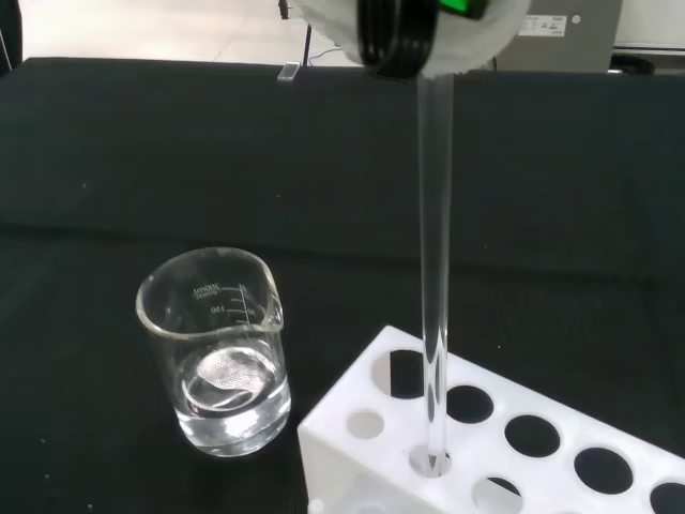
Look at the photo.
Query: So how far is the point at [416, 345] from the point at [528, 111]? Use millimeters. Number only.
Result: 423
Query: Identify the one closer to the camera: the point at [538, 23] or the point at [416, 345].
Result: point at [416, 345]
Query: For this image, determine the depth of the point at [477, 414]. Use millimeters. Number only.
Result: 281
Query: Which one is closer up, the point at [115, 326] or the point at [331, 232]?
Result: point at [115, 326]
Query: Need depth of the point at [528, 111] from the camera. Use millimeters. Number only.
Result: 654
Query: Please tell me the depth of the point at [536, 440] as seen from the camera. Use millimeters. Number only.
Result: 268
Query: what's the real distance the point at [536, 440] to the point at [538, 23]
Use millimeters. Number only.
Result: 2015
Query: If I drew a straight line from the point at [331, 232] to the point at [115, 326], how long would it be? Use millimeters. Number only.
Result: 174
